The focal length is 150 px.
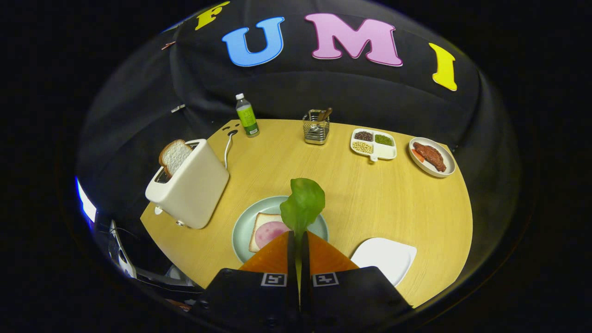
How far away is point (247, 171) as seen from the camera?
1.551 feet

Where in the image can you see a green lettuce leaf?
(303,203)

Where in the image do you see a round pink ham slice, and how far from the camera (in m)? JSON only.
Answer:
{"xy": [271, 232], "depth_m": 0.276}

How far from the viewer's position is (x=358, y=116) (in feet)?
1.954

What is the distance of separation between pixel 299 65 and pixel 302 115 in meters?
0.284

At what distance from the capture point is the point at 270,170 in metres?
0.461

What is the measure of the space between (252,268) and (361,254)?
253 mm

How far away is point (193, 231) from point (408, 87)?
95.3cm

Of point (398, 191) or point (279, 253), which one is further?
point (398, 191)

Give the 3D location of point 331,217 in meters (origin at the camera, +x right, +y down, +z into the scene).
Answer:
(0.072, 0.116, 0.322)

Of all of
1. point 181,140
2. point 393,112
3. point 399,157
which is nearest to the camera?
point 181,140

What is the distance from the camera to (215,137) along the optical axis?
708 mm

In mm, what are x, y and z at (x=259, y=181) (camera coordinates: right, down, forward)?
(-117, 30, 432)

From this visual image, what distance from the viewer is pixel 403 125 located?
0.539 metres

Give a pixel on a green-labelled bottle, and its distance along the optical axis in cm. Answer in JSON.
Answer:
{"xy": [246, 115], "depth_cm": 53.4}

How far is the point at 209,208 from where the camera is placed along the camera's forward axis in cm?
33.9

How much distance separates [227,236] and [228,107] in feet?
2.719

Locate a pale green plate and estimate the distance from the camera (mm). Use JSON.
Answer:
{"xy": [241, 221], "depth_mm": 301}

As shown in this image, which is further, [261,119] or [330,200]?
[261,119]

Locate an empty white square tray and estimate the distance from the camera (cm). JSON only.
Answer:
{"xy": [386, 257], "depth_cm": 22.3}

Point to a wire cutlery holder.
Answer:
(317, 126)

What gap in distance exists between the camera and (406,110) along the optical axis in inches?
18.91

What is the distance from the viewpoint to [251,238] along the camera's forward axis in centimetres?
27.1
